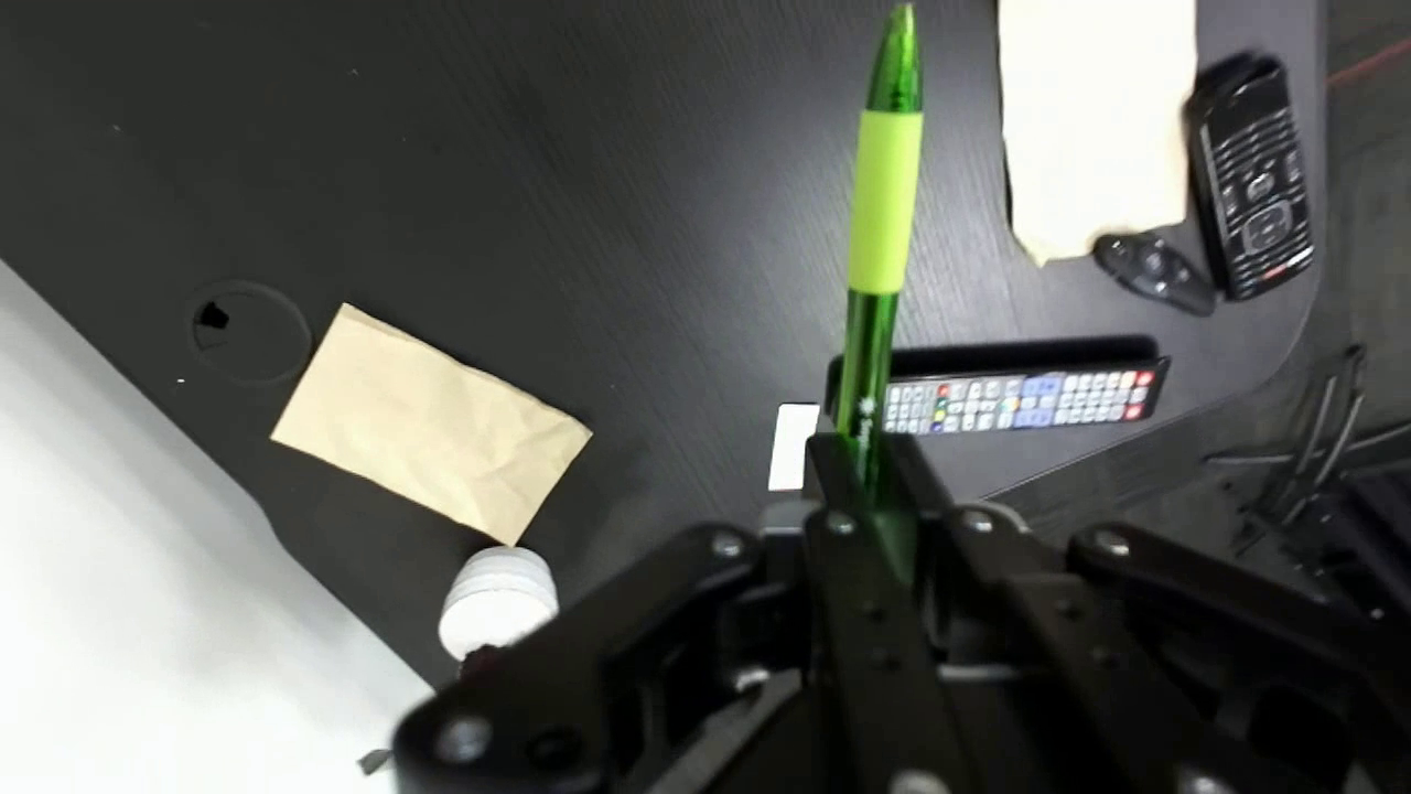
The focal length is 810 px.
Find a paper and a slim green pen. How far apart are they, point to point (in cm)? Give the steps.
Paper: pixel (419, 422), depth: about 49.8 cm
Slim green pen: pixel (889, 133), depth: about 13.3 cm
Gap in the image plane: about 21.6 cm
Depth gap = 49.8 - 13.3 = 36.5 cm
Distance = sqrt(gap in the image plane^2 + depth gap^2) = sqrt(21.6^2 + 36.5^2) = 42.4 cm
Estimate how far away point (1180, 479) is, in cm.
209.6
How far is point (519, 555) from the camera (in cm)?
55.0
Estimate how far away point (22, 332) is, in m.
0.551
